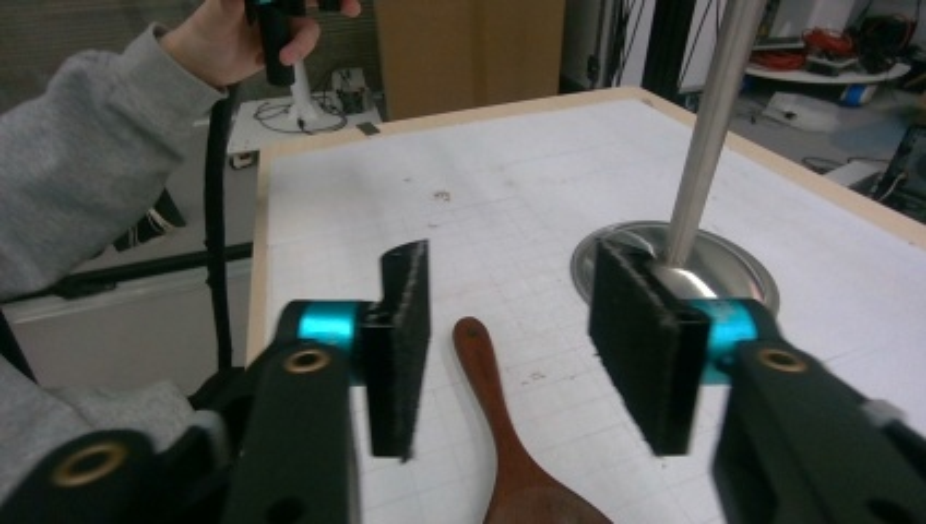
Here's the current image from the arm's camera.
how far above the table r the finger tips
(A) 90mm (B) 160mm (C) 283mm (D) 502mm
(B)
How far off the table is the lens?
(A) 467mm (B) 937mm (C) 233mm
(C)
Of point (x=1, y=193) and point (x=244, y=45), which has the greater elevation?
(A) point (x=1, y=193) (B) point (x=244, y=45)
(B)
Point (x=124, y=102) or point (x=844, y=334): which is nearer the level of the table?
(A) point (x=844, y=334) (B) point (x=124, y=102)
(A)
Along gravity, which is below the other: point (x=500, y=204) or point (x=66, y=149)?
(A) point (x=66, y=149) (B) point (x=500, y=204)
(B)
